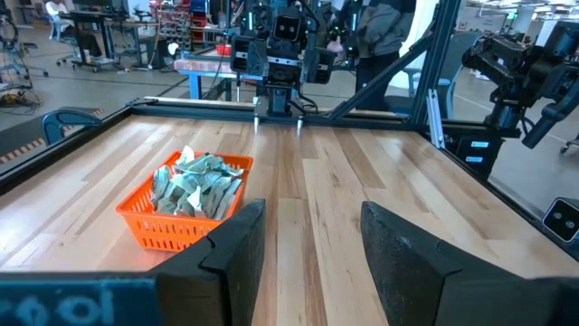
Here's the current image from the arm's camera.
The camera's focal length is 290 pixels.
Operator: How far left/right must the TCP travel to sit in line with the orange bin at pixel (164, 232)? Reply in plain English.
Robot: Roughly 0.138 meters to the left.
Operator: Moving forward 0.3 meters along where it's aimed, does the hand stay short of the orange bin at pixel (164, 232)?
Robot: No
Operator: how far is the orange bin at pixel (164, 232) off the gripper line vertically in the hand cam
Reply in plain English.
Robot: Shift 0.106 meters down to line up.
